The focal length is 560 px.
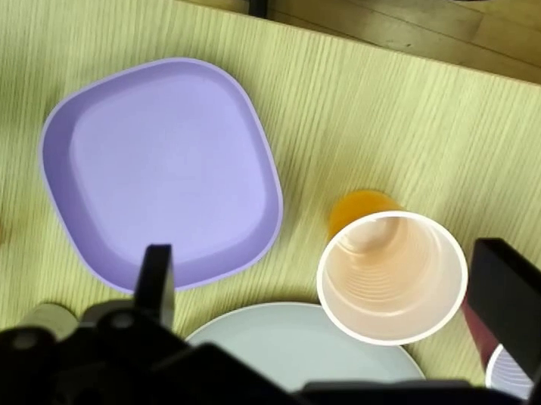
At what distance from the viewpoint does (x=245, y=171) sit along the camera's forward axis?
0.462 meters

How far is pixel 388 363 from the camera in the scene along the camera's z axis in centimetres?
50.2

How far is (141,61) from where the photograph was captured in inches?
17.47

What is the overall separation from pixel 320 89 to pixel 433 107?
0.088 metres

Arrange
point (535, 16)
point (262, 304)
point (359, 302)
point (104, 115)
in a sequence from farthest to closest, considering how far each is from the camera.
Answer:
point (535, 16)
point (262, 304)
point (104, 115)
point (359, 302)

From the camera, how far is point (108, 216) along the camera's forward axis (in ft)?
1.565

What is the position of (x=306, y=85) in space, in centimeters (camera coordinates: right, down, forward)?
(2.8, -9.3, 44.5)

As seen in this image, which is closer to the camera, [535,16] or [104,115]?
[104,115]

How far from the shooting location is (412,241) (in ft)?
1.458

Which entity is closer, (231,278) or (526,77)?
(231,278)

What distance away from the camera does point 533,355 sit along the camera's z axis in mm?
137

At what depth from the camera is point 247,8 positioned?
44.65 inches

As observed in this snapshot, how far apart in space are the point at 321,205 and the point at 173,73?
0.164 m

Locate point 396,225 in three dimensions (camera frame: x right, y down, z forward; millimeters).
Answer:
(103, 19, 469)

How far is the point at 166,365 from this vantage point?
0.093 m

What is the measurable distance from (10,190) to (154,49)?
0.182 meters

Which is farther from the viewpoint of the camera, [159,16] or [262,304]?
[262,304]

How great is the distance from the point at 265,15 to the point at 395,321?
2.764 ft

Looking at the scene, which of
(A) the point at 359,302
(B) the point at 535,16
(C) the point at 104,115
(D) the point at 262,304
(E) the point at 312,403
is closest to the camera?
(E) the point at 312,403

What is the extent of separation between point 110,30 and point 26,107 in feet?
0.326

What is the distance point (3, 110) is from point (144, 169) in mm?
132

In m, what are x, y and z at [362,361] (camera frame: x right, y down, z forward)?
(0.081, 0.142, 0.503)

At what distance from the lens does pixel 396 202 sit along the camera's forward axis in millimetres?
446
